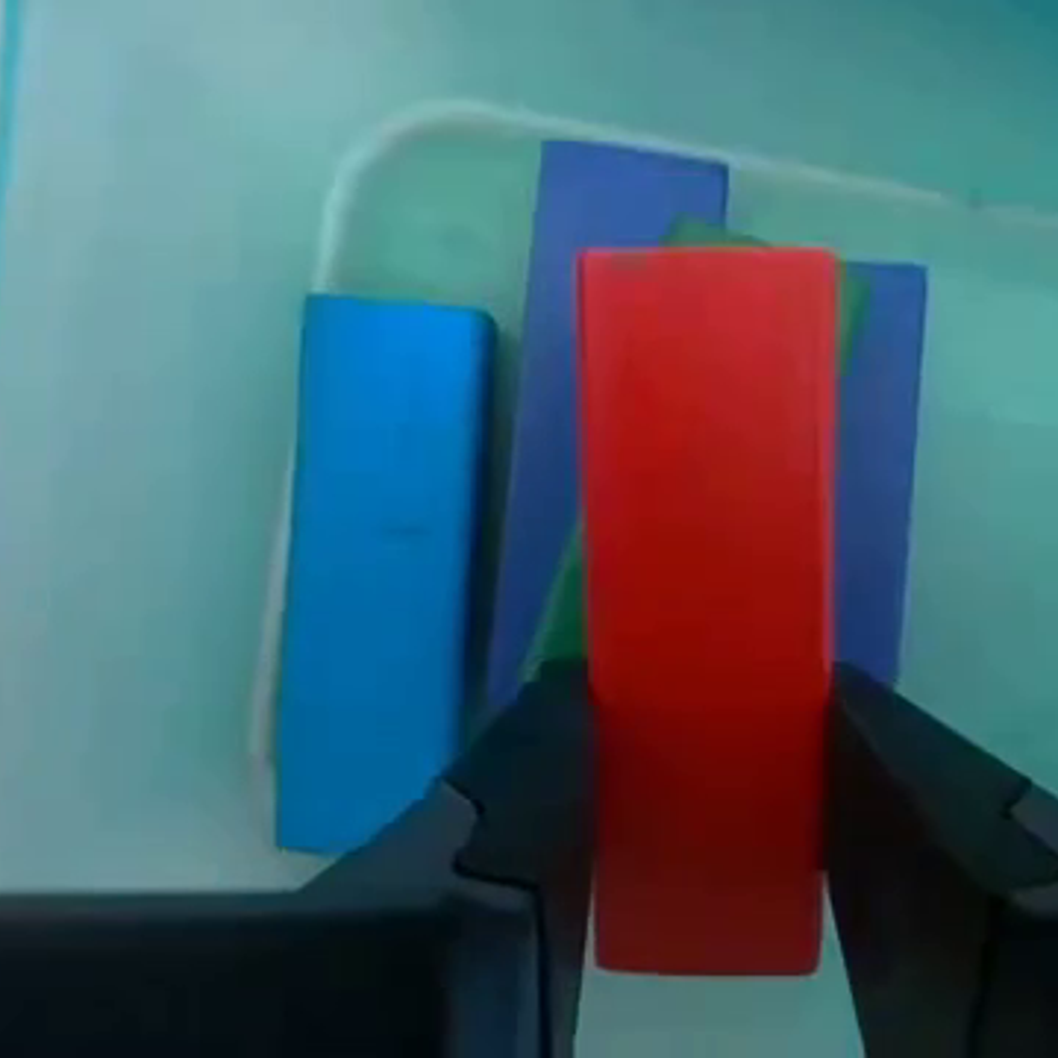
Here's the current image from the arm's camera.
the red bar block width, estimated:
2.3 cm
Distance (the light blue bar @ x=377, y=559, the darker blue bar @ x=877, y=442):
6.7 cm
the light blue bar @ x=377, y=559 distance from viewpoint:
12.6 cm
the red bar block real-world length:
7.2 cm
